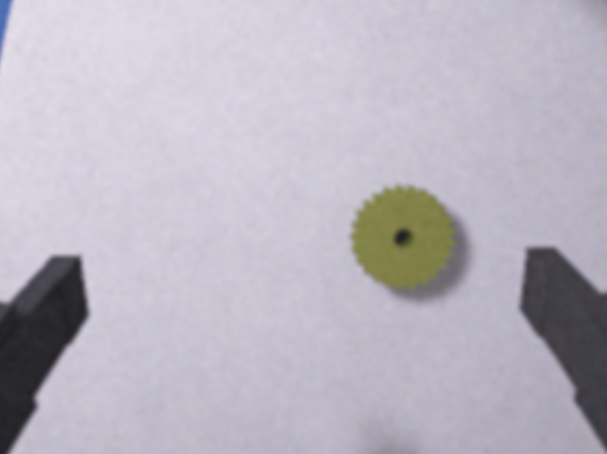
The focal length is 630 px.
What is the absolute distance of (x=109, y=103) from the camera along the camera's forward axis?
0.910 ft

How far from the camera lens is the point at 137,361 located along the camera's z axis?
29.0 cm

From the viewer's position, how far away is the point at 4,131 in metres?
0.281

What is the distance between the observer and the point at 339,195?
27.8cm

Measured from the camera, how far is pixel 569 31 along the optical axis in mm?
266

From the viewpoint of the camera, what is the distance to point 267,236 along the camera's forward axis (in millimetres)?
281

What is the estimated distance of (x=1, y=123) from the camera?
0.920ft

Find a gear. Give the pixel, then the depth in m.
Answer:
(417, 250), 0.264 m
